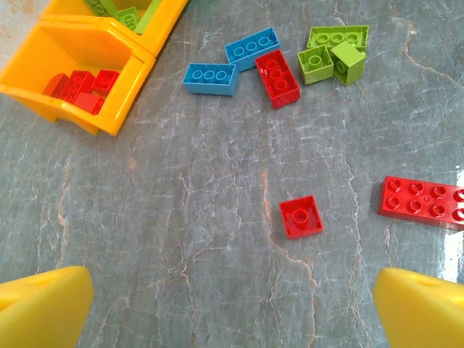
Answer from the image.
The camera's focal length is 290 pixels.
Operator: Would pushing the small red lego at (301, 216) away from the long red lego at (424, 203) send it rightward in this image?
[A] yes
[B] no
Robot: [B] no
Operator: Holding the gripper still, which way must the small red lego at (301, 216) be shifted, left or right as the camera sees it, to end up at the gripper?
[A] right
[B] left
Robot: [B] left
Operator: If the gripper must move away from the long red lego at (424, 203), should it shift right or left in this view?
[A] left
[B] right
Robot: [A] left
